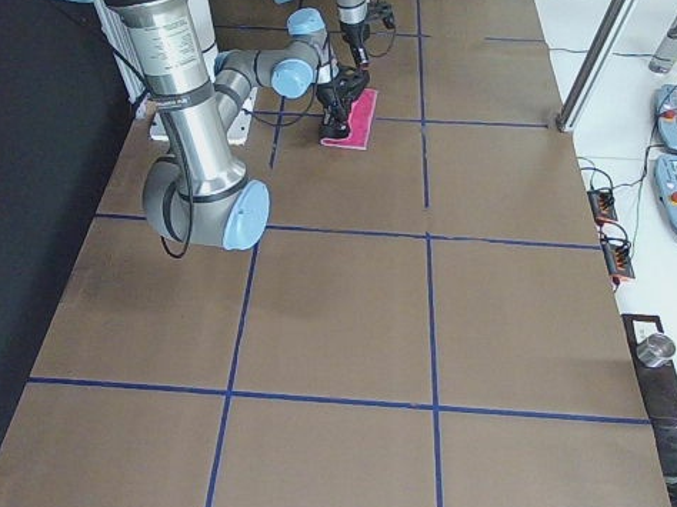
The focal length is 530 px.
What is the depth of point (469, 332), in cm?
110.2
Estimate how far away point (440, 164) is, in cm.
137.8
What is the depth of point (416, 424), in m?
0.992
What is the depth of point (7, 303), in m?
1.093
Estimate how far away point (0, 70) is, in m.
0.991
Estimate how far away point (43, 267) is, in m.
1.236
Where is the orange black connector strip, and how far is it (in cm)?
(617, 257), 128.5 cm
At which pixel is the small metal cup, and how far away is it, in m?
(653, 350), 1.092 m
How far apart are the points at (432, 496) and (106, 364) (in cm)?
67.3
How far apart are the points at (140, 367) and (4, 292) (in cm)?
32.7
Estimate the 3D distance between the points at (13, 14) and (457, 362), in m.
1.098
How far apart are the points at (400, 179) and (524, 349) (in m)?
0.515
